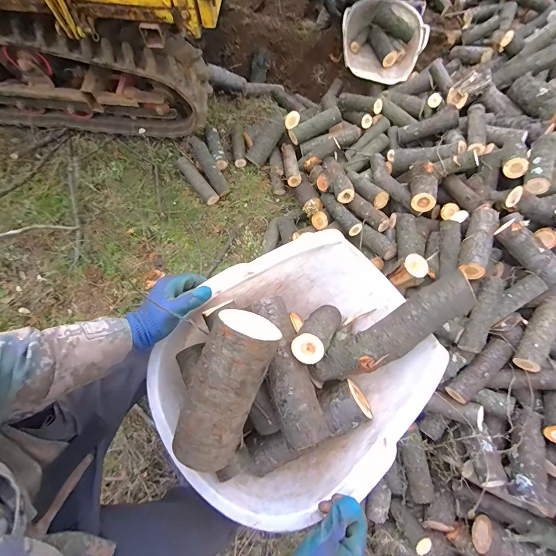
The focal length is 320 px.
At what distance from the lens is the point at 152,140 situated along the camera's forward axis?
1417mm

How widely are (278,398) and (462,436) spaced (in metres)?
0.785

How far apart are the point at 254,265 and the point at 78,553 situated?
487 mm

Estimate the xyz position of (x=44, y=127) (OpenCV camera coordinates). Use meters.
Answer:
(-1.012, -0.651, 1.363)

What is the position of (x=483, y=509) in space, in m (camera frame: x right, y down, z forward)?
(0.623, 0.702, 0.954)

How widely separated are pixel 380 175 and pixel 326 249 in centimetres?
85.8

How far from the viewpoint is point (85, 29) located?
92.3 centimetres

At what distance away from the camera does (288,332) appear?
0.476 metres

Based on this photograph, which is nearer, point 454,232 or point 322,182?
point 454,232

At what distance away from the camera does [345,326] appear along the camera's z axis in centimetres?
55.2

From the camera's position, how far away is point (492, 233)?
0.970m

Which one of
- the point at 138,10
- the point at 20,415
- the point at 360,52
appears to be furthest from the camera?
the point at 360,52

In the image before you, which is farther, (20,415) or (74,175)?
(74,175)

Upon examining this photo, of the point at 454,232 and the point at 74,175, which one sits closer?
the point at 454,232

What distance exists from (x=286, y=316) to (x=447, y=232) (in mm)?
807

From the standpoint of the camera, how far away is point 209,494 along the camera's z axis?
492 millimetres

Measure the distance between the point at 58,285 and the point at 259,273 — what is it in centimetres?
103.1

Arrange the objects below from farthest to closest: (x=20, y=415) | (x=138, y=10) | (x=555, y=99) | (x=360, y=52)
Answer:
(x=360, y=52) → (x=555, y=99) → (x=138, y=10) → (x=20, y=415)

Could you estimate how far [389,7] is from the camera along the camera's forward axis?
1621mm

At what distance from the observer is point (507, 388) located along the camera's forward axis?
92.7 cm

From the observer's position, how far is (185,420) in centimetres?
42.0

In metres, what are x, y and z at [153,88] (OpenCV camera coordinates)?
(-0.516, -0.783, 1.304)

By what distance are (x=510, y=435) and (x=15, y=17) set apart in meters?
1.938
